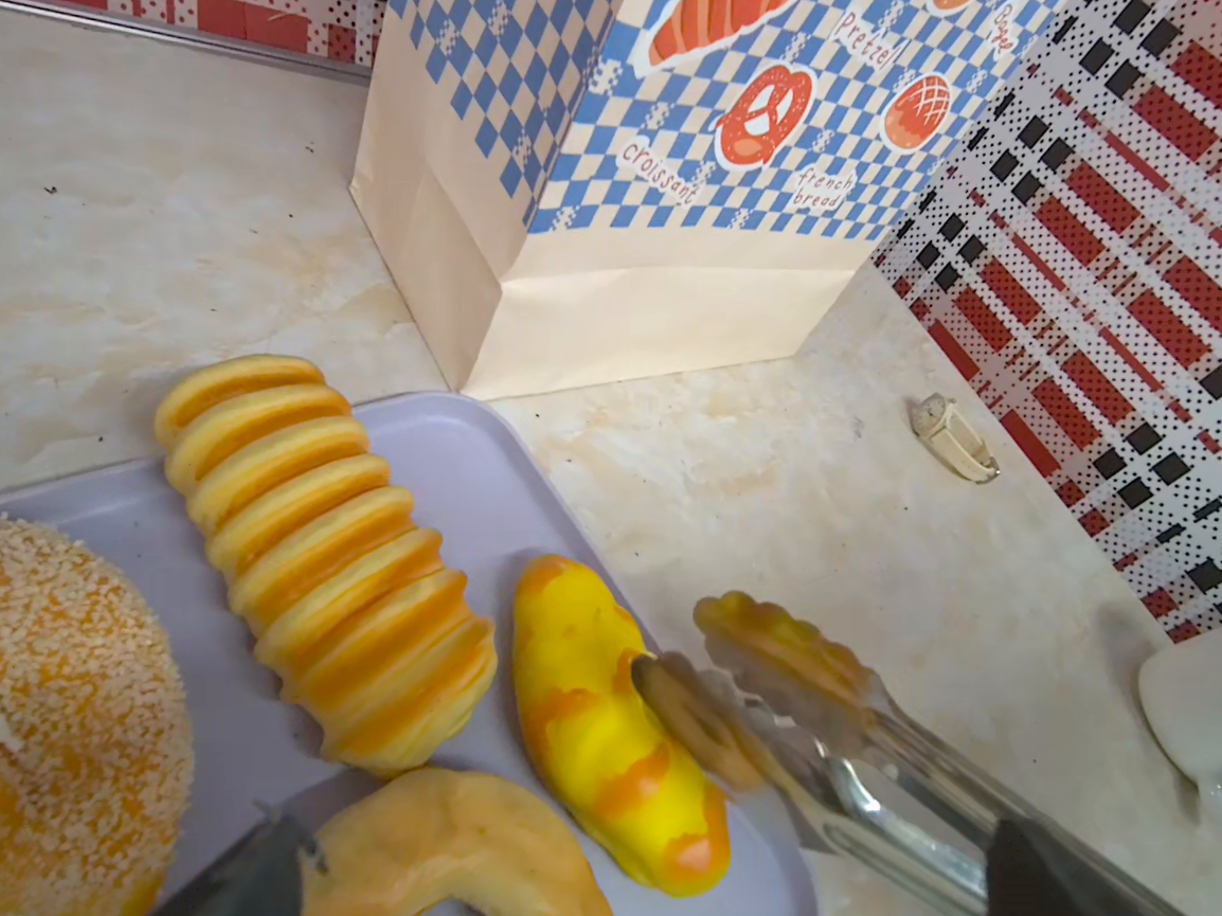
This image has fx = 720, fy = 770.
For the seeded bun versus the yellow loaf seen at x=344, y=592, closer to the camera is the seeded bun.
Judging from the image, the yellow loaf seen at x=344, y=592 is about 14.3cm long.
